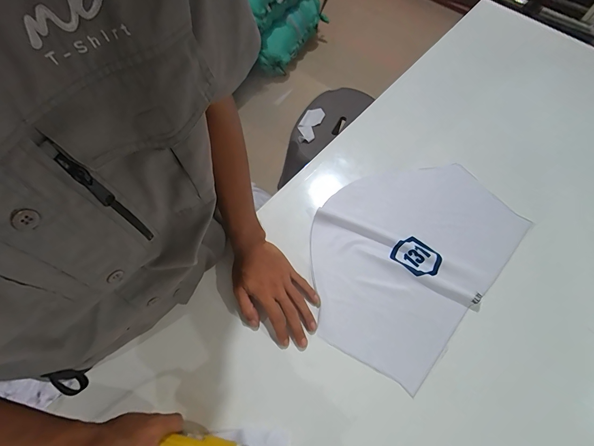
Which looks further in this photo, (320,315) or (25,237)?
(320,315)

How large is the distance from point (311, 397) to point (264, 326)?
4.91 inches

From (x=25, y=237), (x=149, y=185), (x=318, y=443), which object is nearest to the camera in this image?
(x=25, y=237)

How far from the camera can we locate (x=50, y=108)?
7.48 inches

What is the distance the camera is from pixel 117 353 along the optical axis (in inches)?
19.25

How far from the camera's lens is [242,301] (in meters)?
0.486

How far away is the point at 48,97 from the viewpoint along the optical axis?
187 mm

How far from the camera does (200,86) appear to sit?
0.240m

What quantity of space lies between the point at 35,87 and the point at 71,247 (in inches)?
4.44

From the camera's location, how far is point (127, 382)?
0.474m

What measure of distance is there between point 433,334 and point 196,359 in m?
0.373

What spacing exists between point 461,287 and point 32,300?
0.548 m

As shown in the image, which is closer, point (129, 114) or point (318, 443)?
point (129, 114)

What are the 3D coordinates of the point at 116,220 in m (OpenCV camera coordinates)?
(-0.149, -0.002, 0.256)

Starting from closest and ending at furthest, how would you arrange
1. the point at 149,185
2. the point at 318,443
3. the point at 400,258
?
the point at 149,185
the point at 318,443
the point at 400,258

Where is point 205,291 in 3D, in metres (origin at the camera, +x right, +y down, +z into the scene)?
(-0.156, 0.117, 0.527)

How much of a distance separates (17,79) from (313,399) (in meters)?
0.485

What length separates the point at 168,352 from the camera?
1.604 feet

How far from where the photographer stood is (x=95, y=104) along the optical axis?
0.687 ft

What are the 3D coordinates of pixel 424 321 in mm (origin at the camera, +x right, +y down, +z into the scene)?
(203, 156, 491)

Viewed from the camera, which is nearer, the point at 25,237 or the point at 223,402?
the point at 25,237

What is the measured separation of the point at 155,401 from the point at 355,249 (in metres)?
0.392

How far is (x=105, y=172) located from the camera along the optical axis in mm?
237
